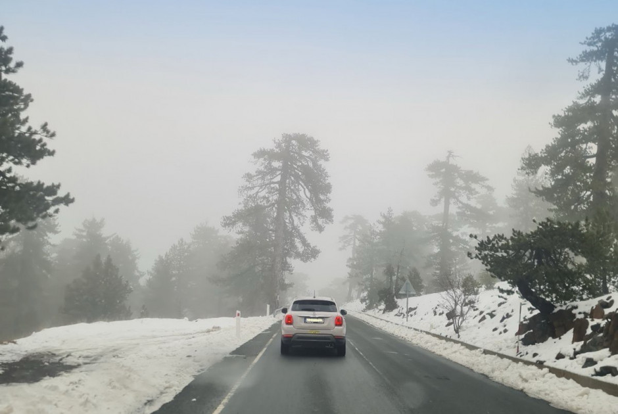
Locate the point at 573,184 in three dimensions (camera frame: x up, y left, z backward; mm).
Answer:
(1216, -14191, -22875)

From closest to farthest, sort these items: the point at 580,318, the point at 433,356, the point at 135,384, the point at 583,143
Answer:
the point at 135,384 → the point at 580,318 → the point at 433,356 → the point at 583,143

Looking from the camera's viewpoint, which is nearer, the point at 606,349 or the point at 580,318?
the point at 606,349

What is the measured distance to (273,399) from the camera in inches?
292

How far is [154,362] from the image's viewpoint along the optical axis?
1084 cm

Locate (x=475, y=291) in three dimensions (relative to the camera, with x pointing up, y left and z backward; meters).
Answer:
(-4.54, -8.96, -22.94)

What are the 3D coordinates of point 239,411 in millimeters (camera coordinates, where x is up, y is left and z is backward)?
(-3136, 1062, -6531)

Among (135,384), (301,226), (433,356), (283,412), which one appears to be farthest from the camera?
(301,226)

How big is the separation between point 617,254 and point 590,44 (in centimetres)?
1929

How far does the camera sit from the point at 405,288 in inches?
1079

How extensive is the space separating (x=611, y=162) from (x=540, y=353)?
645 inches

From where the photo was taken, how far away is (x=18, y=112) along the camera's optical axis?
17875mm

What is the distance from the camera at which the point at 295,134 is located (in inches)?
1580

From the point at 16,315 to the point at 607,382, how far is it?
57831 mm

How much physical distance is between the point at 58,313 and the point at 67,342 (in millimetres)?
46189

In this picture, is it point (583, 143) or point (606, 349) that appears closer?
point (606, 349)

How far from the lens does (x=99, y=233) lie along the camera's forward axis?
67188 mm

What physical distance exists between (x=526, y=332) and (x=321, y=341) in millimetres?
6398

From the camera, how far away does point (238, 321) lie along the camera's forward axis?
60.2ft

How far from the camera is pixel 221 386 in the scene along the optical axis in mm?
8375

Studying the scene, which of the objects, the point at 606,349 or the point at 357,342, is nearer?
the point at 606,349

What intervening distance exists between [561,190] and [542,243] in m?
14.5

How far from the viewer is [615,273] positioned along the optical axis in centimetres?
1136
